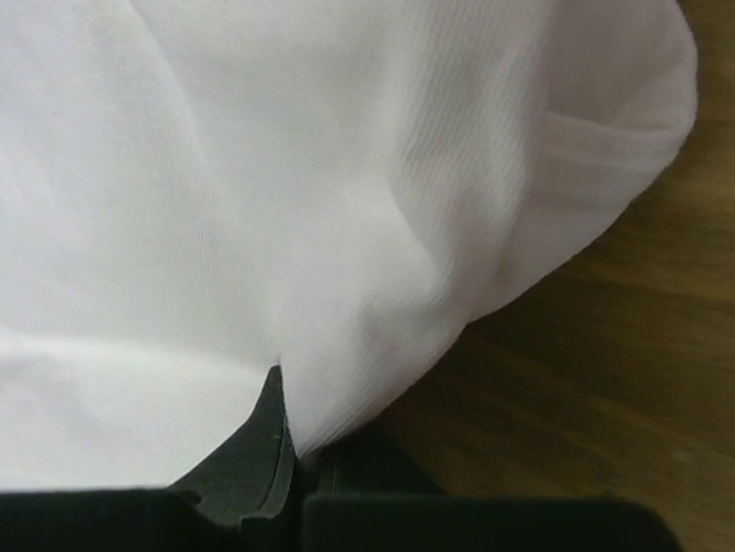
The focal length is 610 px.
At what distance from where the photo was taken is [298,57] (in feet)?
0.393

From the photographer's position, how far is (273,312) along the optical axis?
142mm

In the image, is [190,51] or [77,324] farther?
[77,324]

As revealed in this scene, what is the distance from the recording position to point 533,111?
98 millimetres

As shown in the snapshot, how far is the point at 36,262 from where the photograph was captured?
0.180 metres

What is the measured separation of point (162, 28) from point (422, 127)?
7.0 centimetres

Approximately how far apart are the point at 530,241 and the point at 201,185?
0.081 m

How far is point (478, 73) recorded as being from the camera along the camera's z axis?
0.323ft

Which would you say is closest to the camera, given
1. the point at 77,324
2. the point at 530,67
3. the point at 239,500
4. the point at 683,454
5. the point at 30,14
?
the point at 239,500

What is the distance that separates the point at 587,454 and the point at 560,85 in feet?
0.247

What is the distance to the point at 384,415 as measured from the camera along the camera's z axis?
15.2 centimetres

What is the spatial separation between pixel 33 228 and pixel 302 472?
13.8 centimetres

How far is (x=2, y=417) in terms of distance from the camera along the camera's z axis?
0.203 meters

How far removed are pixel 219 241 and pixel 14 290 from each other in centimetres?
8.8

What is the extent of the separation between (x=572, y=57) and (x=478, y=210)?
0.093 ft

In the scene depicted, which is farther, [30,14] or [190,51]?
[30,14]

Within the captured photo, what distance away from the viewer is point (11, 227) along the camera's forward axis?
0.598ft

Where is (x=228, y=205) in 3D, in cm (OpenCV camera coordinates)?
(-3.3, -1.7, 14.4)

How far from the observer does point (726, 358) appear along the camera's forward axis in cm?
10.9

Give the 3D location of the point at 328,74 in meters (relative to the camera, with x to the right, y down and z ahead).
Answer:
(-0.008, -0.039, 0.118)

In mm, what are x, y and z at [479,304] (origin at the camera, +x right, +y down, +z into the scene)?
(21, 5, 114)

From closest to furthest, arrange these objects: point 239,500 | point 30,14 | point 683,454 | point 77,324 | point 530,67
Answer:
point 239,500 < point 530,67 < point 683,454 < point 30,14 < point 77,324
